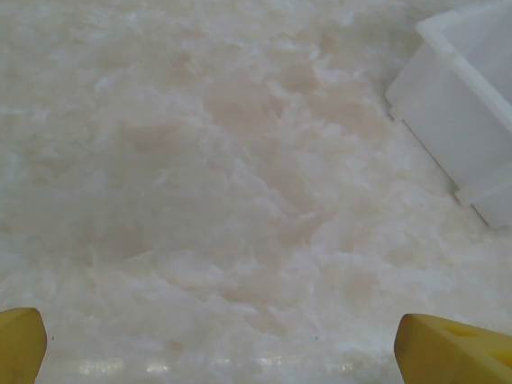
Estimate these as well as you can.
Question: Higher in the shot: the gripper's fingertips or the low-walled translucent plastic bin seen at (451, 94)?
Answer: The low-walled translucent plastic bin seen at (451, 94).

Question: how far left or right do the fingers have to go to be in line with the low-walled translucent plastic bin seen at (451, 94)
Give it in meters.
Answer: 0.169 meters right.

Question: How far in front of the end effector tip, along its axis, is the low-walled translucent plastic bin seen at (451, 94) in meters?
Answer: 0.198 meters.

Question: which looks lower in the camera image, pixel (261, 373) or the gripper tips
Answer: Pixel (261, 373).

